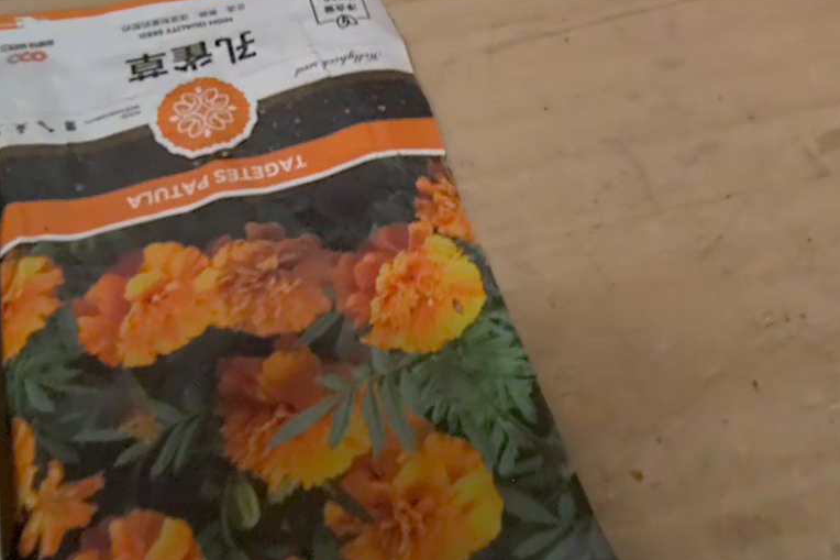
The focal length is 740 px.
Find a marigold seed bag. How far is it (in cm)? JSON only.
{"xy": [301, 513], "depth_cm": 13.6}
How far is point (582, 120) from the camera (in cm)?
18.7
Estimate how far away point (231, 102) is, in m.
0.184
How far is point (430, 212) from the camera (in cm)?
16.9
